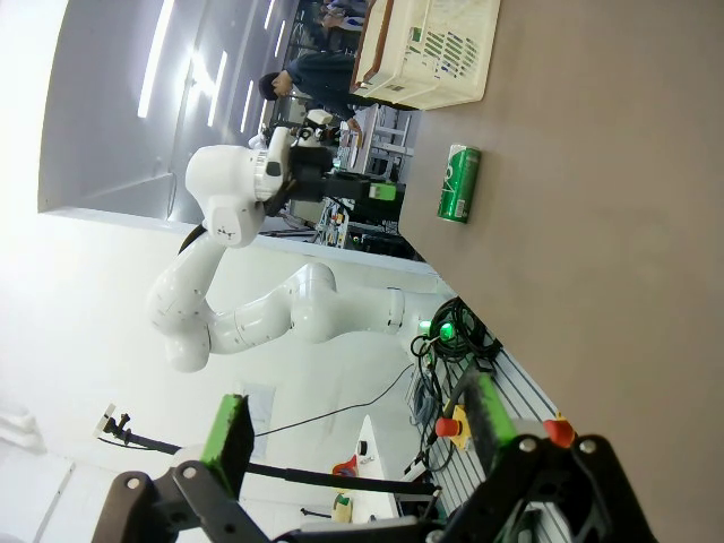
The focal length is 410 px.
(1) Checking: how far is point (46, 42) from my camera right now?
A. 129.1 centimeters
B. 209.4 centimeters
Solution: A.
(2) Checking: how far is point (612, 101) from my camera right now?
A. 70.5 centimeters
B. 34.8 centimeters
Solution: B.
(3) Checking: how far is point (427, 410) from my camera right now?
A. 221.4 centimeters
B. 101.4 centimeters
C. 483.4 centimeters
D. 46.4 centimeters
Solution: B.
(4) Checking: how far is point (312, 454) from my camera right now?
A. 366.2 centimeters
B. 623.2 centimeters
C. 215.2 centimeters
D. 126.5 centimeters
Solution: C.
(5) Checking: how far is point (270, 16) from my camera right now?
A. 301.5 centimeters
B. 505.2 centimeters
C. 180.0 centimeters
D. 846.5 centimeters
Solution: B.
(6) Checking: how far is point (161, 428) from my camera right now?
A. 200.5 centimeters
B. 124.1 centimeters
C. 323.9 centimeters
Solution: A.
